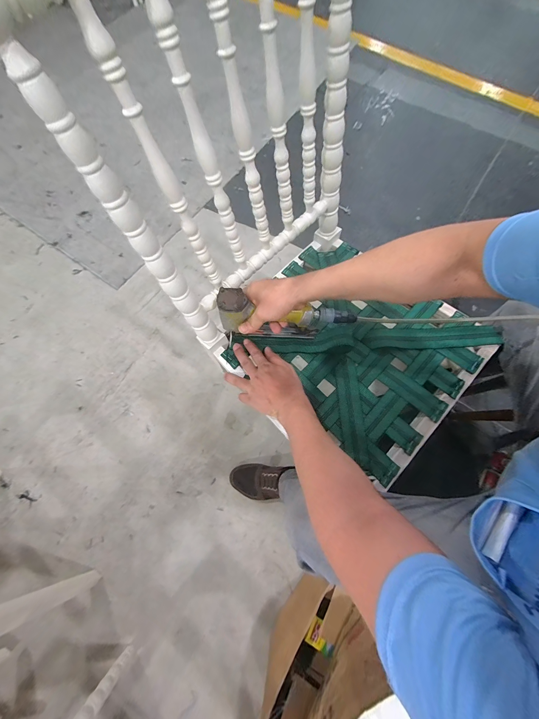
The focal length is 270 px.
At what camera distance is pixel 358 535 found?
0.871 ft

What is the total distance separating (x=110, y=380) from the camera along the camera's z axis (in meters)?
0.982

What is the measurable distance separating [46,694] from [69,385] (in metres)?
0.899

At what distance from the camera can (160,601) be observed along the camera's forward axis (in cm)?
78.0

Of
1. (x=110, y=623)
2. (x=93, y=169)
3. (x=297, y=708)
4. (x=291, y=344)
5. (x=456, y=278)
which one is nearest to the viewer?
(x=93, y=169)

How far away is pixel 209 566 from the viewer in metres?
0.814

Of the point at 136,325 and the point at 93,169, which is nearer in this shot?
the point at 93,169

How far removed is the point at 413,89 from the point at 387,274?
1.832m

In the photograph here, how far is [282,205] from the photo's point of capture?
474 mm

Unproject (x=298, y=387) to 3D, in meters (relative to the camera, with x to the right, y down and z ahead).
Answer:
(0.054, 0.053, 0.496)

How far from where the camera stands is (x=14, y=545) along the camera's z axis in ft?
2.711

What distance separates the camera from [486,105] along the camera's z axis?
1.401 metres

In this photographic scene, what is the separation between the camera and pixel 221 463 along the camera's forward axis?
90.1 cm

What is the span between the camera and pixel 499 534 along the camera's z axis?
22.5 cm

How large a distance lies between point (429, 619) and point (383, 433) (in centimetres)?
34.0

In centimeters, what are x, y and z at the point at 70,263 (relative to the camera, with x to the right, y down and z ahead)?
(-84.3, -40.7, 112.4)

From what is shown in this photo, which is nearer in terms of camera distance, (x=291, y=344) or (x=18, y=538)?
(x=291, y=344)

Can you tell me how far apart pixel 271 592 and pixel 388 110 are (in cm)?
219.3

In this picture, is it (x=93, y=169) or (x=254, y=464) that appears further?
(x=254, y=464)

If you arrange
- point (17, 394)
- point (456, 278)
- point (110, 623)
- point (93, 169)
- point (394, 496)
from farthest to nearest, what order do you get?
1. point (17, 394)
2. point (110, 623)
3. point (394, 496)
4. point (456, 278)
5. point (93, 169)

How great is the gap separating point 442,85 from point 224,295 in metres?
1.998

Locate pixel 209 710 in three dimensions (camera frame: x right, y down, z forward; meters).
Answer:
(-0.164, 0.952, 0.719)

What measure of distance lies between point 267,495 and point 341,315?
2.024ft
